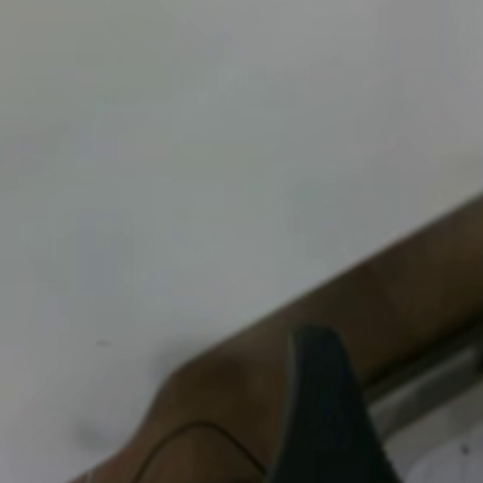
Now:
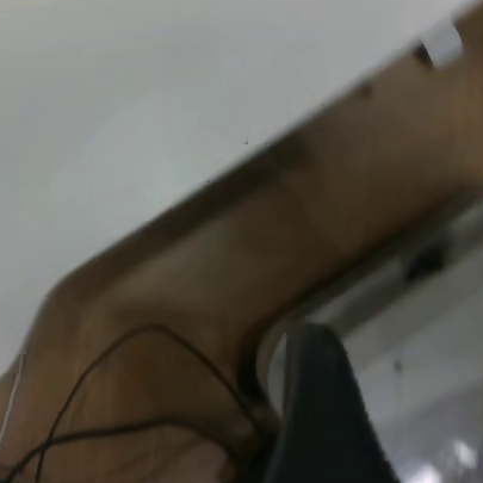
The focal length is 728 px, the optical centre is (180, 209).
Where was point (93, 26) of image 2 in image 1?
[192, 176]
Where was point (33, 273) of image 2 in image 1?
[142, 381]
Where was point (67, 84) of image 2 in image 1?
[170, 223]
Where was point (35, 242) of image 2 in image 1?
[144, 355]
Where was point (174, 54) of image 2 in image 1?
[258, 198]
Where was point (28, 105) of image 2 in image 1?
[139, 241]
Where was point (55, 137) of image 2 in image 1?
[160, 267]
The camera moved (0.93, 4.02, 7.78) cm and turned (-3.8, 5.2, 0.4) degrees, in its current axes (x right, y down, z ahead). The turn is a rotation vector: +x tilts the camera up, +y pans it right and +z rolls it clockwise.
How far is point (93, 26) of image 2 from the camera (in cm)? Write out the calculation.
In image 1: (192, 176)
Lens distortion: small
Without the rotation = (192, 176) rotated by (3.8, -5.2, -0.4) degrees = (125, 127)
Parallax in y = 127 - 26 = 101 px
Pixels from centre = 127 - 209 = -82 px
Depth = (focal length × move down - pixels from centre × move ahead) / parallax = (728 × 4.02 - (-82) × 7.78) / 101 = (2926.56 - (-637.96)) / 101 = 3564.52 / 101 = 35.3 cm
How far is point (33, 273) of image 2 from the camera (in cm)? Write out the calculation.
In image 1: (142, 381)
Lens distortion: small
Without the rotation = (142, 381) rotated by (3.8, -5.2, -0.4) degrees = (77, 332)
Parallax in y = 332 - 273 = 59 px
Pixels from centre = 332 - 209 = 123 px
Depth = (focal length × move down - pixels from centre × move ahead) / parallax = (728 × 4.02 - 123 × 7.78) / 59 = (2926.56 - 956.94) / 59 = 1969.62 / 59 = 33.4 cm
